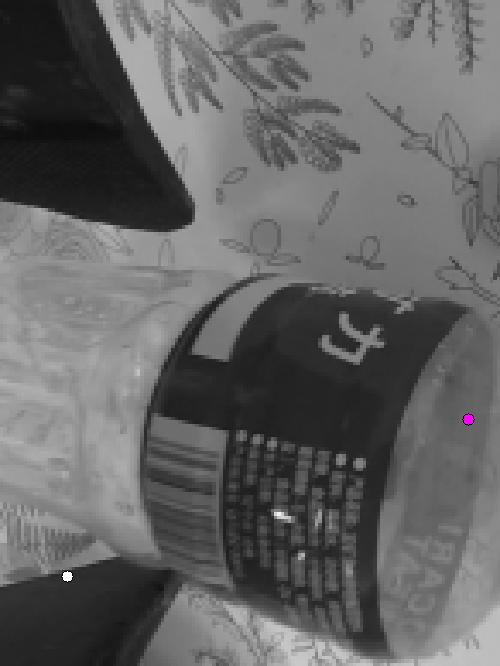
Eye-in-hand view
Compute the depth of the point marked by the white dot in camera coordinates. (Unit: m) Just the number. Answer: 0.123
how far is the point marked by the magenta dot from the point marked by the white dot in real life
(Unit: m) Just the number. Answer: 0.089
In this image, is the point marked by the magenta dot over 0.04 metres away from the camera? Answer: yes
